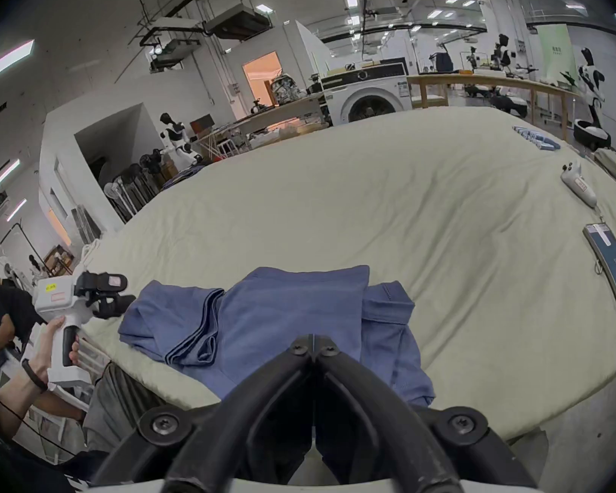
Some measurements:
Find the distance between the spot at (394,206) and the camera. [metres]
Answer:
Its depth is about 0.329 m.
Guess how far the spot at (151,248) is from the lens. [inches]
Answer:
21.2 in from the camera.
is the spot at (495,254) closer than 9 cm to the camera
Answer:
nope
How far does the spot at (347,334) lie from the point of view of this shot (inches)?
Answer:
The camera is 6.3 in from the spot at (347,334).
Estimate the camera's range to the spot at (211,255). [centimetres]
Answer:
Close to 39.8 cm.
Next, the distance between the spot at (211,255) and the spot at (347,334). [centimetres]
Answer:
roughly 33.0 cm
